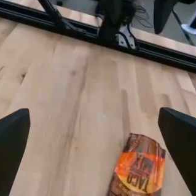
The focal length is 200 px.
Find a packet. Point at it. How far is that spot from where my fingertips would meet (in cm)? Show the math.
Where the fingertips would meet: pixel (95, 117), depth: about 10.9 cm
Packet: pixel (139, 165), depth: about 32.8 cm
Forward = object depth - fingertip depth = 32.8 - 10.9 = 21.9 cm
Right of the fingertips: about 9.4 cm
Down from the fingertips: about 11.7 cm
Straight-line distance = sqrt(forward^2 + right^2 + down^2) = sqrt(21.9^2 + 9.4^2 + 11.7^2) = 26.5 cm
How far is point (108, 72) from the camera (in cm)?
50.7
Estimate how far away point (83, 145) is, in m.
0.346
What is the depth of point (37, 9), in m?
0.599
